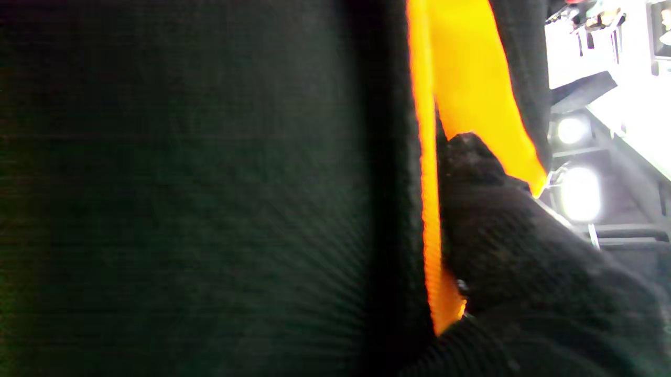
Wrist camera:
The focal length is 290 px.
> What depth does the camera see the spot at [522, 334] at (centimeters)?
6.8 cm
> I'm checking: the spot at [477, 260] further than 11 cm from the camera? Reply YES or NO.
NO
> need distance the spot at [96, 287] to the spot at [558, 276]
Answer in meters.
0.110 m
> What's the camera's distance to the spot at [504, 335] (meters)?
0.069 m
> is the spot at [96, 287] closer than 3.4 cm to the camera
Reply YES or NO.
NO
